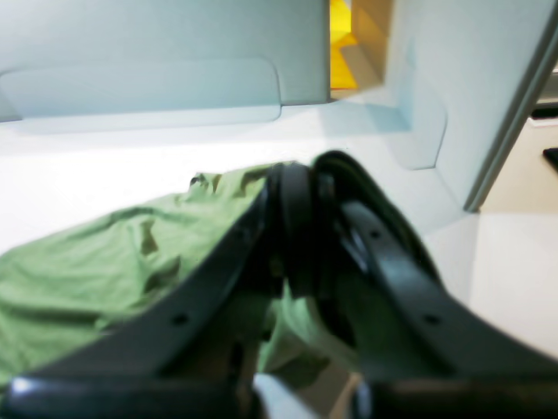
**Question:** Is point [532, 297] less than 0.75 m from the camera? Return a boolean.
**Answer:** true

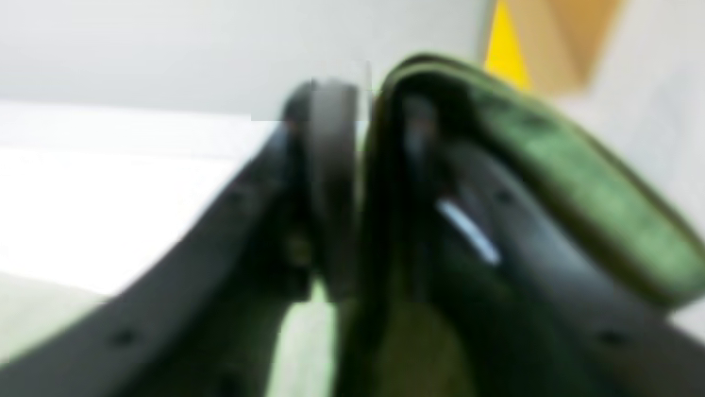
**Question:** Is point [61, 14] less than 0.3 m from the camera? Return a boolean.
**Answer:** false

